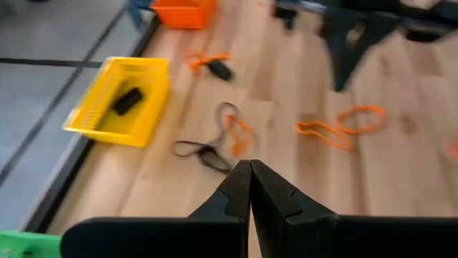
Input: If someone blew on the yellow basket located at [126, 72] from the side facing the middle of the photo, which way would it drift in the image, left or right?
Output: left
Input: If I poke the green basket located at [23, 244] on its right side, will it slide toward the centre of the photo?
Output: no
